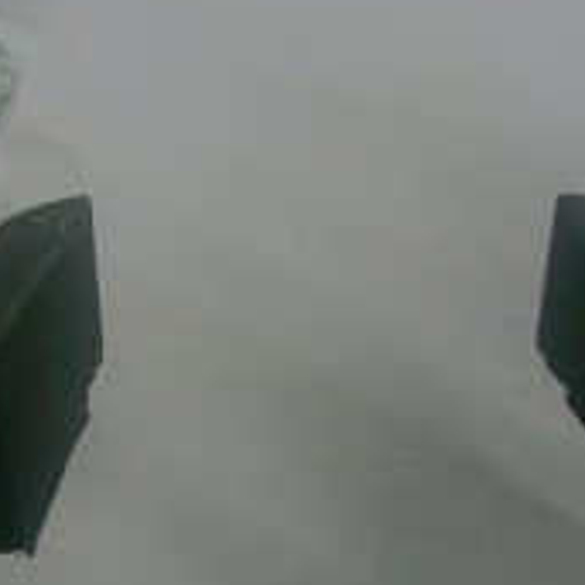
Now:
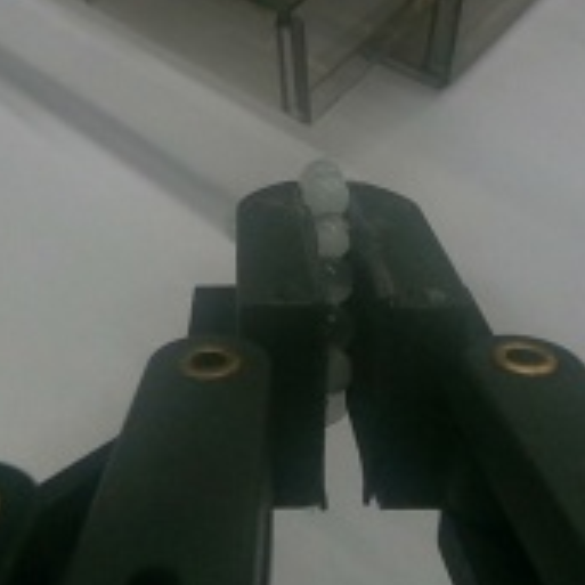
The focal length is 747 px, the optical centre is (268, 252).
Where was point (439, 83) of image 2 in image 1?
out of view
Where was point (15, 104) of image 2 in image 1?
out of view
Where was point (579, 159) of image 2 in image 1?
out of view
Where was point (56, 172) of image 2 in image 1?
out of view
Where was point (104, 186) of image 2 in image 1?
out of view
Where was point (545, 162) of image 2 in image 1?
out of view
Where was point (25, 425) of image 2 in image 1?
out of view
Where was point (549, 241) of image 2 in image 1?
out of view
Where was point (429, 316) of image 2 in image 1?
on the gripper
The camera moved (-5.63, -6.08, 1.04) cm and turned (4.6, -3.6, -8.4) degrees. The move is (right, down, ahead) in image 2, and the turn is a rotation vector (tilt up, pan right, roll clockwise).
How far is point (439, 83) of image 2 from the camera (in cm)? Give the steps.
In image 1: out of view, so can't triangulate
Depth by eye ≈ 22.7 cm
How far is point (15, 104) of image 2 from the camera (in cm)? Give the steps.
In image 1: out of view, so can't triangulate
Depth by eye ≈ 23.4 cm
